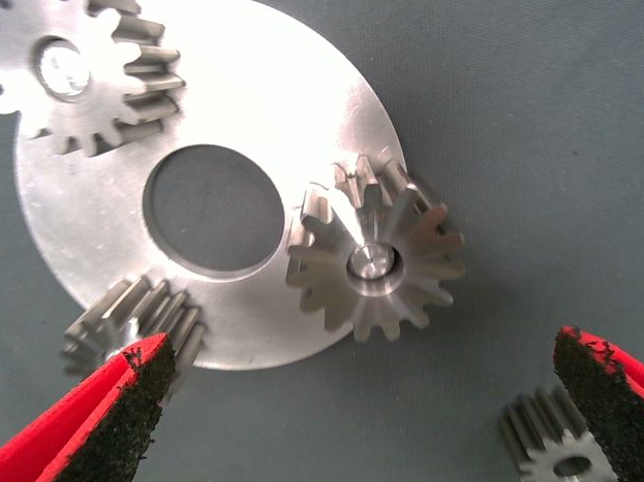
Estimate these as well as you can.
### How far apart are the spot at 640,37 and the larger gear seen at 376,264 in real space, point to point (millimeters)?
101mm

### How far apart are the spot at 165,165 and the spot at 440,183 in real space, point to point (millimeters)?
94mm

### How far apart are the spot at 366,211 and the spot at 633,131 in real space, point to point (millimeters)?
94mm

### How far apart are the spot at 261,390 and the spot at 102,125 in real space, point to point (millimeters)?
126mm

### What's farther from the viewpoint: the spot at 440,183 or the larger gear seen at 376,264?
The spot at 440,183

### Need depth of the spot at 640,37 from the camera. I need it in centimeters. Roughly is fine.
11cm

